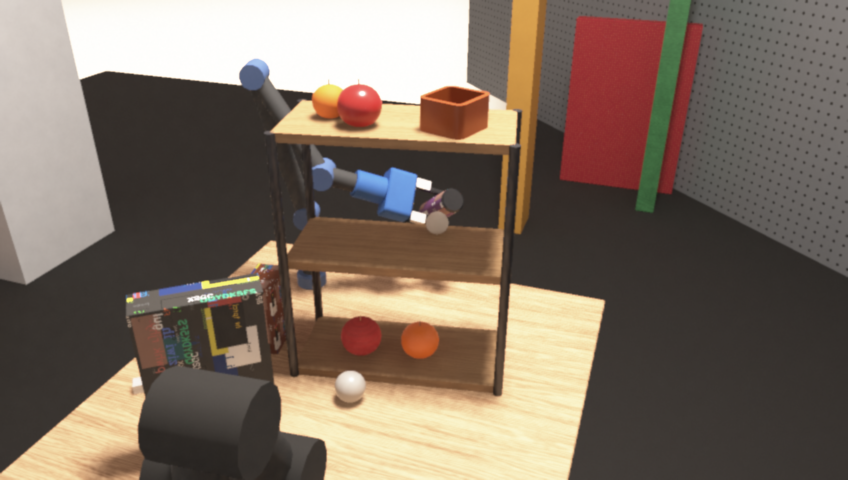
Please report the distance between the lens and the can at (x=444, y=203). 1.46 meters
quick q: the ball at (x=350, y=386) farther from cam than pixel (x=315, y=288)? nope
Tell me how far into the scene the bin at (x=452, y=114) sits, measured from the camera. 1.06 meters
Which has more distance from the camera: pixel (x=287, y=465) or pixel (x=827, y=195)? pixel (x=827, y=195)
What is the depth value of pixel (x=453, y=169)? 4.55 meters
